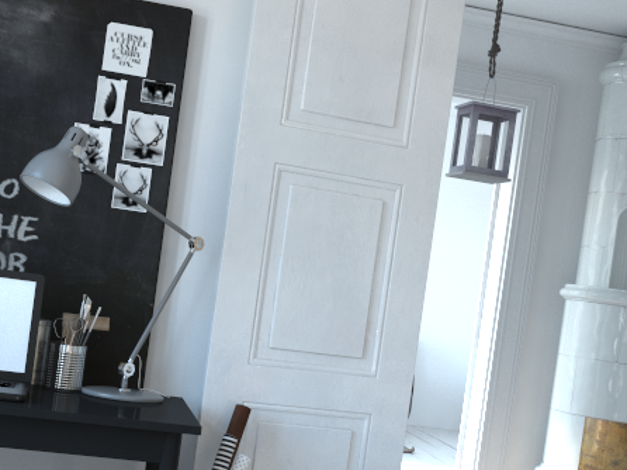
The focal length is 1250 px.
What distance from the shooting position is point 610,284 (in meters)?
6.83

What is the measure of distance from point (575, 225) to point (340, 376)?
379 cm

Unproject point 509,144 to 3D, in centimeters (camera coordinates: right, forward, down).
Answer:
(86, 547, -40)

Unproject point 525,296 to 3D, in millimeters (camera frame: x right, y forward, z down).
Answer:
(1226, 7164, 353)

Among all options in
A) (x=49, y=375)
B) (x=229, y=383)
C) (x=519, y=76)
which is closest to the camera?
(x=49, y=375)

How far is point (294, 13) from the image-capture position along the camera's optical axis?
3.76 meters

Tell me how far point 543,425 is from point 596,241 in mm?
1158

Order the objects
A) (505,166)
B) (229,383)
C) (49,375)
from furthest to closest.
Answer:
(505,166)
(229,383)
(49,375)

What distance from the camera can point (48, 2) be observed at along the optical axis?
12.3 feet

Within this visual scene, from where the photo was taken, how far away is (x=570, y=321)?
6925 millimetres

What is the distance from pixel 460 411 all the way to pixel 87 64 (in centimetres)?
805

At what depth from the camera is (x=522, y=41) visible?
7.24 meters

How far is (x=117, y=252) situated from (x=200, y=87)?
0.56m

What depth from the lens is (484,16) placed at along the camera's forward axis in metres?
7.11

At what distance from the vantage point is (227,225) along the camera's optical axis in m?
3.70

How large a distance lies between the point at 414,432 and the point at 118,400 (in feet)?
24.4

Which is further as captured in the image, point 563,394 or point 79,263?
point 563,394

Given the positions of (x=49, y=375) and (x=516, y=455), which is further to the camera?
(x=516, y=455)

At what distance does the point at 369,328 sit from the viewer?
12.7 feet

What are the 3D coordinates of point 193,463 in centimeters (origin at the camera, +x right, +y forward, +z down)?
(-36, 368, 68)

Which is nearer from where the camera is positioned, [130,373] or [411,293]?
[130,373]

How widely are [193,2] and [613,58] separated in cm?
408

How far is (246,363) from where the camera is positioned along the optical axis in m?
3.72
